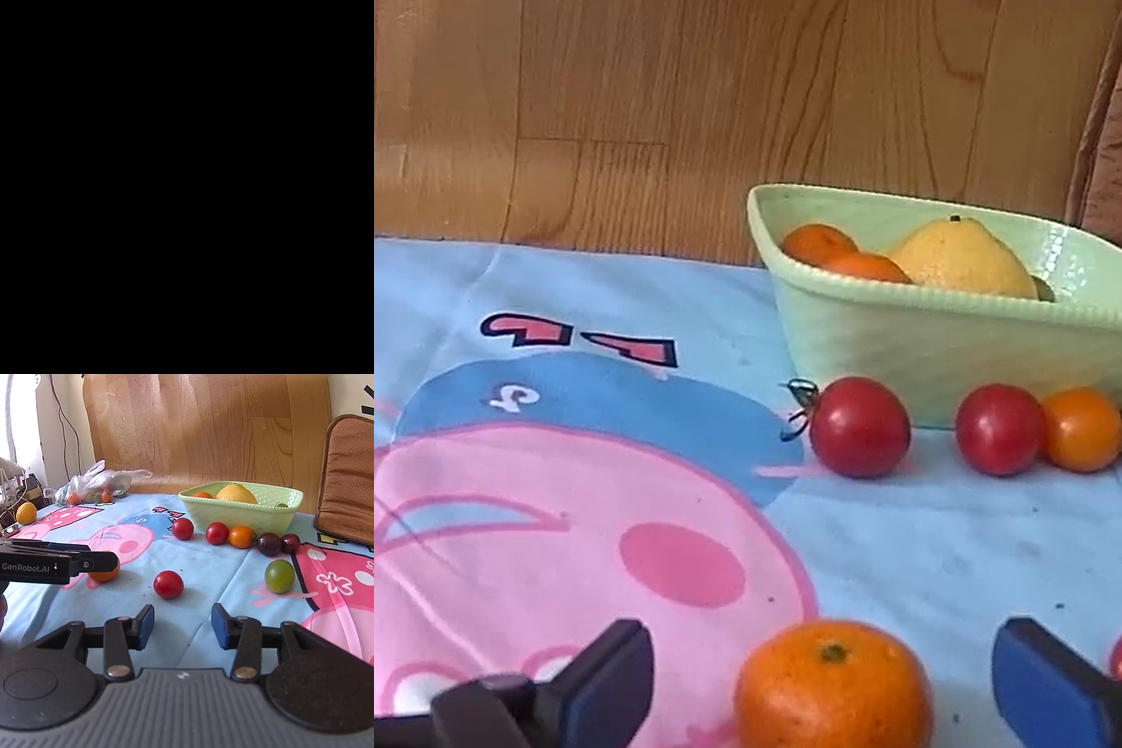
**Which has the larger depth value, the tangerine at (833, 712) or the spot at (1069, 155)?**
The spot at (1069, 155)

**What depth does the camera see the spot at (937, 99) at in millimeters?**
Around 489 millimeters

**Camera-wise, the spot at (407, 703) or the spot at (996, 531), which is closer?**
The spot at (407, 703)

